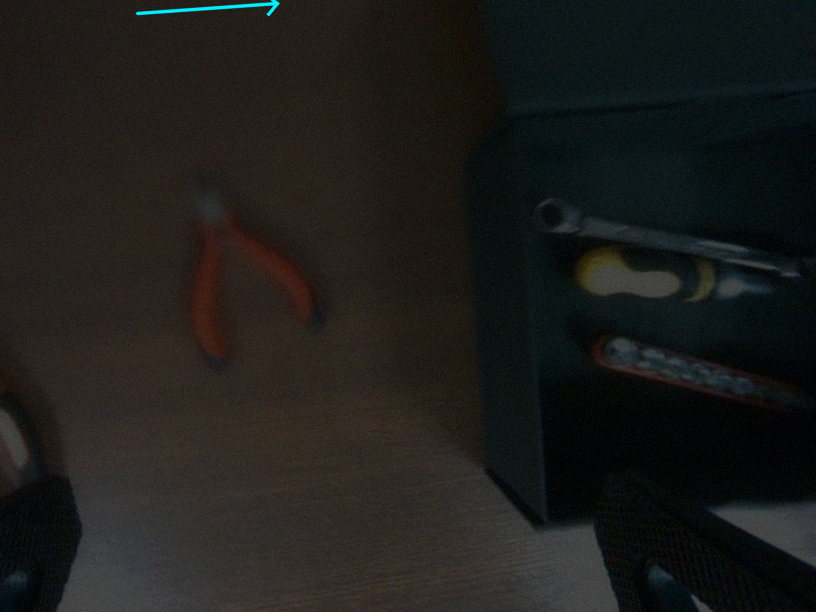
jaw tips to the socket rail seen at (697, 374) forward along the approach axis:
18.0 centimeters
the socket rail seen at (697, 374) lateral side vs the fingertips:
Right
